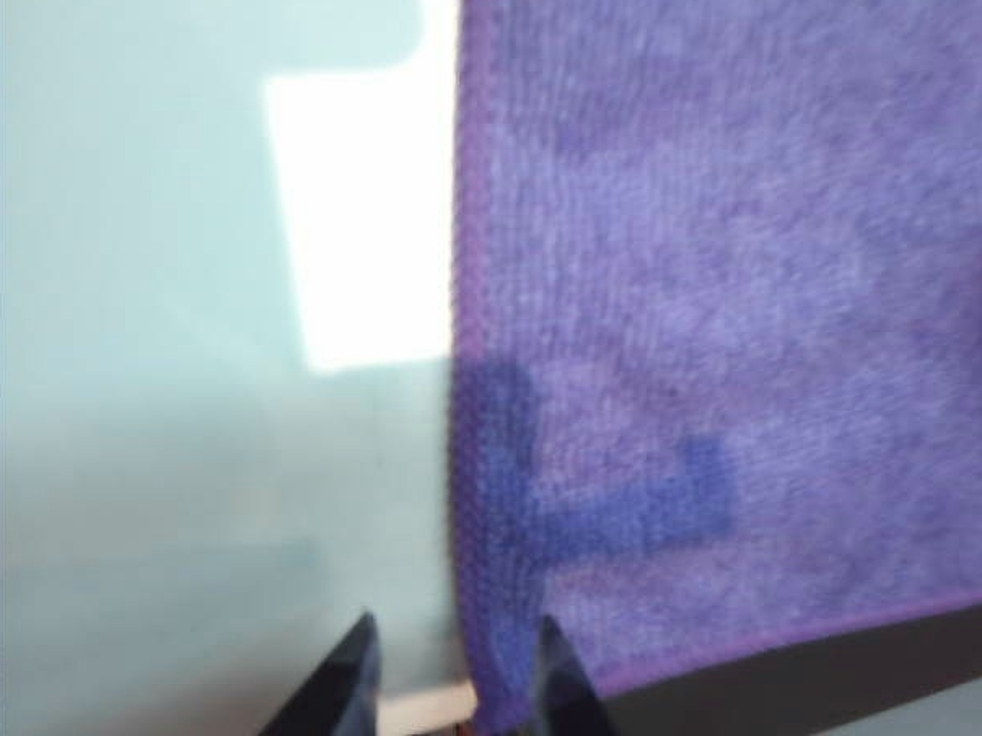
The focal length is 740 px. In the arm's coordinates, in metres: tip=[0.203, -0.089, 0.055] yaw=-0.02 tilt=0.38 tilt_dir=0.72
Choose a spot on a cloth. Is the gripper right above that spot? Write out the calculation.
Cloth: at (746, 389)
Going straight down, the gripper lands at: (422, 522)
Gap right in the picture ≈ 0.060 m
Gap up in the picture ≈ 0.020 m
Picture right, in the arm's axes = (cos(yaw), sin(yaw)) = (cos(-0.02), sin(-0.02)) = (1.000, -0.020)
Picture up, in the arm's axes = (-sin(yaw), cos(yaw)) = (0.020, 1.000)
Move = gap right * picture right + gap up * picture up = 0.060 * (1.000, -0.020) + 0.020 * (0.020, 1.000) = (0.060, 0.019) m
Target = tip + move = (0.203, -0.089) + (0.060, 0.019) = (0.263, -0.070) m
Distance to move = sqrt(0.060^2 + 0.019^2) = 0.063 m
Lined up (within 0.02 m)? 0.063 >= 0.02, so no
